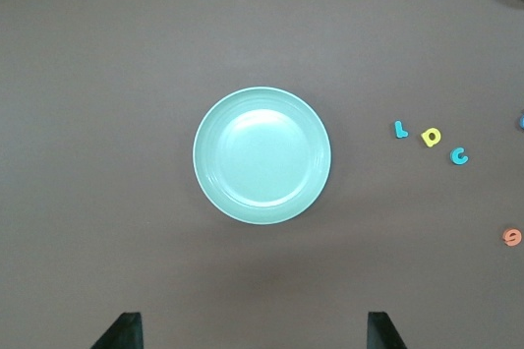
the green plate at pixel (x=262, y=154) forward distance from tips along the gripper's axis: 406 mm
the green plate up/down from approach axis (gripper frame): up: 59 mm
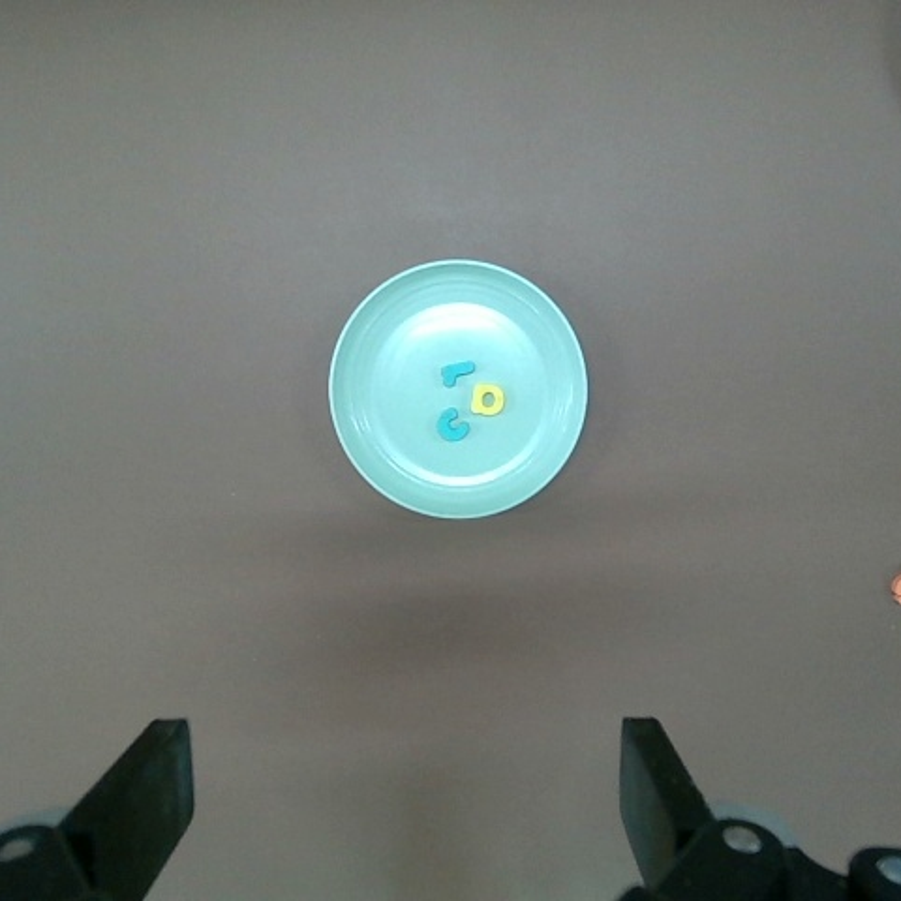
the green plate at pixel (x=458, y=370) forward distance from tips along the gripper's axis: 415 mm
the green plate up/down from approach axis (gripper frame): up: 95 mm
